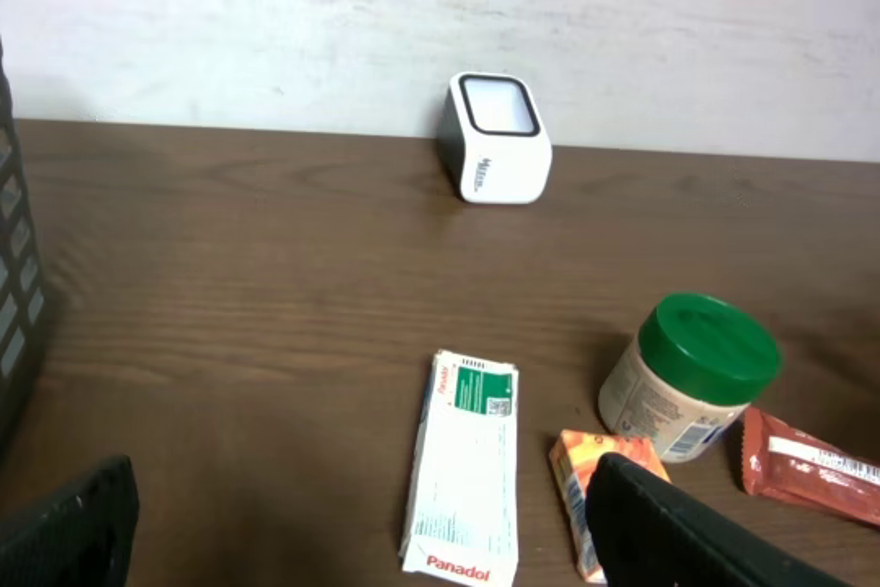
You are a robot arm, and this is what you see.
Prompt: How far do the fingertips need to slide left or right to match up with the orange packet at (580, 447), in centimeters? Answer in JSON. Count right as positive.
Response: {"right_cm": 12}

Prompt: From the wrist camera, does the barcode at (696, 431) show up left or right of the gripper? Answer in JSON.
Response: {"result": "right"}

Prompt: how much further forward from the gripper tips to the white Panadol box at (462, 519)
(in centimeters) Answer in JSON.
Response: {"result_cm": 11}

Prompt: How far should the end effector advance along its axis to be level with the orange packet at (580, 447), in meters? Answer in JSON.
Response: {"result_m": 0.15}

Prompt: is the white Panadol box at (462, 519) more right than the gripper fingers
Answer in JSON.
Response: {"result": true}

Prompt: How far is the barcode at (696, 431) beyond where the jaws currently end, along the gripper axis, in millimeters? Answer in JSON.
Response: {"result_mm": 156}

